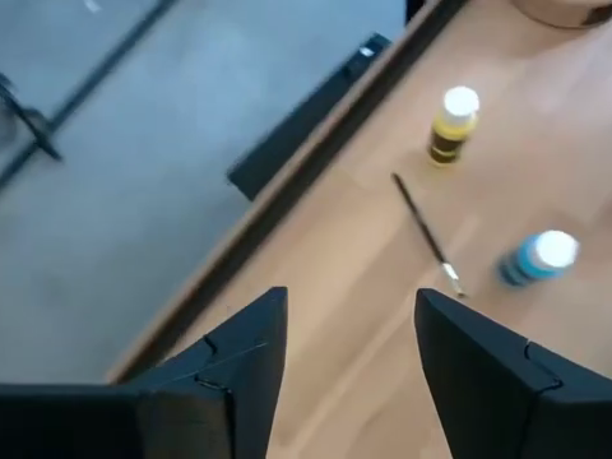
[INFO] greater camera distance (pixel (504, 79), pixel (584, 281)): pixel (504, 79)
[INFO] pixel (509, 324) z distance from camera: 37 cm
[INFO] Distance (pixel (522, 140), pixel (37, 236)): 157 cm
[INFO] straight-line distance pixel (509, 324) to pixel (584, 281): 8 cm
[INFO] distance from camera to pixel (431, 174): 42 cm
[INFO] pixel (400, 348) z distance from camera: 38 cm
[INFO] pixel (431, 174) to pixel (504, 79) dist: 13 cm
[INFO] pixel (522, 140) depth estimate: 42 cm
